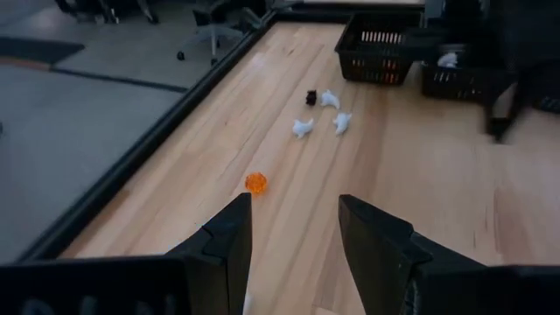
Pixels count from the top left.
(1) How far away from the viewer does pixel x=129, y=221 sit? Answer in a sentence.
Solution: The depth is 298 mm.
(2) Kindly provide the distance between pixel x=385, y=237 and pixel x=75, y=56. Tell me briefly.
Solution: Around 3560 mm, point to point.
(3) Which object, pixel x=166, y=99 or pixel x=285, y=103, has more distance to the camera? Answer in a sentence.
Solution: My answer is pixel x=166, y=99.
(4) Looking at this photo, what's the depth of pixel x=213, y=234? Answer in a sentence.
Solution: It's roughly 71 mm from the lens.
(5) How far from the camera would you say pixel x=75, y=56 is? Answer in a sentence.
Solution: The depth is 2775 mm.
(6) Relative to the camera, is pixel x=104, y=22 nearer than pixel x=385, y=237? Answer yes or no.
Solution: no
